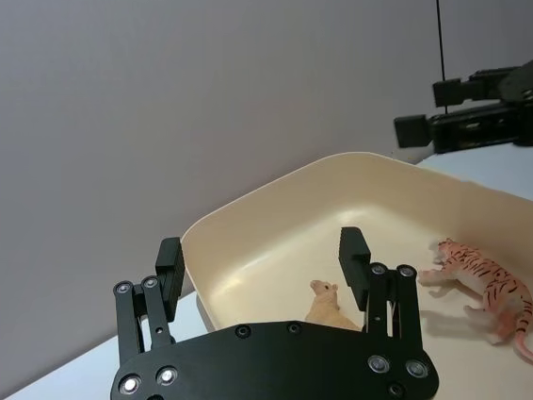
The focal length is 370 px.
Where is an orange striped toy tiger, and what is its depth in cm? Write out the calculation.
Pixel: (507, 310)
Edges: (477, 321), (513, 276)
Apparent size = sqrt((513 - 477)^2 + (321 - 276)^2) = 58 px
Real size: about 4.6 cm
Distance from the camera = focal length * real size / apparent size = 370 * 4.6 / 58 = 29.3 cm
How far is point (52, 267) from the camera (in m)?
0.350
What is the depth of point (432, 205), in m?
0.364
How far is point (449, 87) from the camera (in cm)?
20.9
